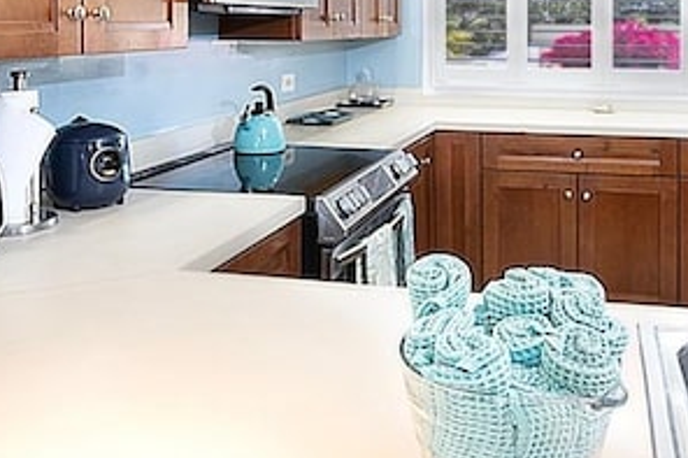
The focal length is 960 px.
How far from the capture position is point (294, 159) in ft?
9.99

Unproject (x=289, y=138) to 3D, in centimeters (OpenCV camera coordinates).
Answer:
(-21, -35, 369)

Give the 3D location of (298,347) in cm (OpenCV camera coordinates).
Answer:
(-6, 15, 129)

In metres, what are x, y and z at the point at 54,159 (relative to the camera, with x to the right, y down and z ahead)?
(-0.65, -0.16, 2.24)

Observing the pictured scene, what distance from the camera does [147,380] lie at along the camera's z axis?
1.18m

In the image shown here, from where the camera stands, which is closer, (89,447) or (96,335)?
(89,447)

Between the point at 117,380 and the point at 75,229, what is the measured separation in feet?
3.18

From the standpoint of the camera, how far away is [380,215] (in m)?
2.95

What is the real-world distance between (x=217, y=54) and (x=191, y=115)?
297 millimetres

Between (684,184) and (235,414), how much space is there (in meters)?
3.21

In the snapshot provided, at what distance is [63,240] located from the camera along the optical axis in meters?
1.98

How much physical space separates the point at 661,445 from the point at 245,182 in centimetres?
183

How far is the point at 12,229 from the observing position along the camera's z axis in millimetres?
1997

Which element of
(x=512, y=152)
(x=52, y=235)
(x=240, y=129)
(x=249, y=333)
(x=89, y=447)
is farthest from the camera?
(x=512, y=152)

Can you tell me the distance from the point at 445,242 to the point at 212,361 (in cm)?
307

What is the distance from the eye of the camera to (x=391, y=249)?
301cm

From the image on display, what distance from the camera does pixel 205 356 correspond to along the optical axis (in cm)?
126

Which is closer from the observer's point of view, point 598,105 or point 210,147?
point 210,147

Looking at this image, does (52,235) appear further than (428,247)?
No

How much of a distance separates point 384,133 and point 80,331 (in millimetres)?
2435

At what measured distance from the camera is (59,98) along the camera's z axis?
8.39ft

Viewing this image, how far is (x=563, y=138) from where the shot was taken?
158 inches

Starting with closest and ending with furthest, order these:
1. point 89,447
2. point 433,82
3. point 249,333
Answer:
point 89,447 → point 249,333 → point 433,82
